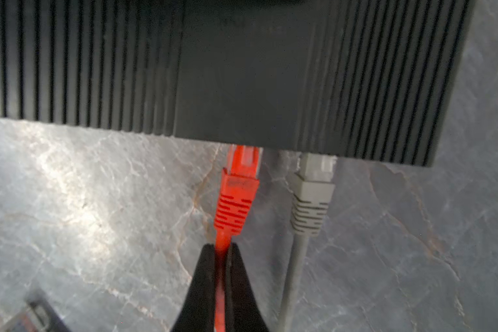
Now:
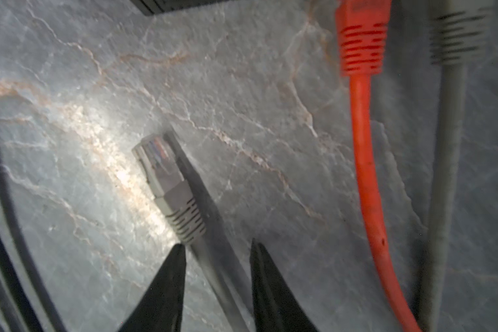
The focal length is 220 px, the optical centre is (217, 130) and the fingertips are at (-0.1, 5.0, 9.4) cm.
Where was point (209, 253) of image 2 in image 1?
out of view
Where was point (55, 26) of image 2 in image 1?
out of view
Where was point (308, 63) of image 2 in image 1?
[191, 238]
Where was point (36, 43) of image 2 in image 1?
out of view
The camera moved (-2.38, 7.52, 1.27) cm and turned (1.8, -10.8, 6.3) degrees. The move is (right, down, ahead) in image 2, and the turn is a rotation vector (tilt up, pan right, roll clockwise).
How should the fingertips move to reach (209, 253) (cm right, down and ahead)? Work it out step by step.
In image 1: out of view, so can't triangulate
Depth by eye ≈ 10.3 cm
Right of the camera ≈ -0.4 cm
Down from the camera ≈ 5.4 cm
From the fingertips = (right, down, depth) − fingertips = (-0.4, 5.4, 10.3) − (-0.1, 5.0, 9.4) = (-0.3, 0.4, 0.9) cm
Is that point where the fingertips would close? maybe
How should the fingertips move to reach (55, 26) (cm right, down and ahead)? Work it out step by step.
In image 1: out of view, so can't triangulate
Depth by eye ≈ 9.6 cm
Right of the camera ≈ -7.1 cm
Down from the camera ≈ -4.2 cm
From the fingertips = (right, down, depth) − fingertips = (-7.1, -4.2, 9.6) − (-0.1, 5.0, 9.4) = (-7.0, -9.2, 0.2) cm
Is that point where the fingertips would close? no
